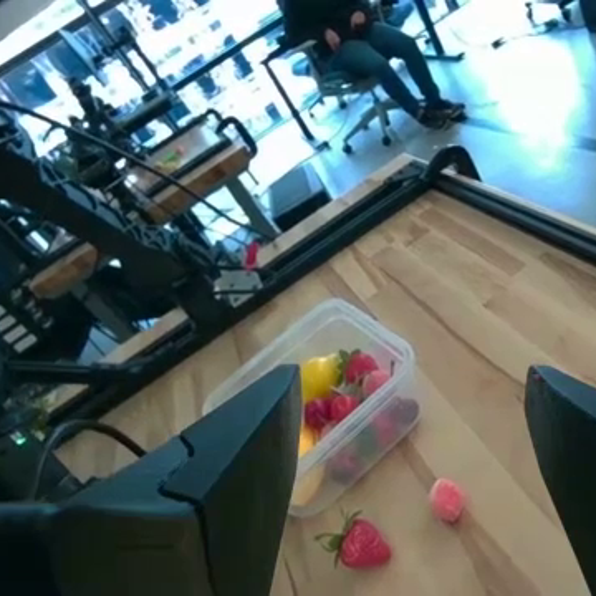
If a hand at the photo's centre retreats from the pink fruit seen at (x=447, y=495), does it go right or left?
left

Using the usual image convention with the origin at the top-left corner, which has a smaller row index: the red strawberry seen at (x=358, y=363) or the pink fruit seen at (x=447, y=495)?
the red strawberry

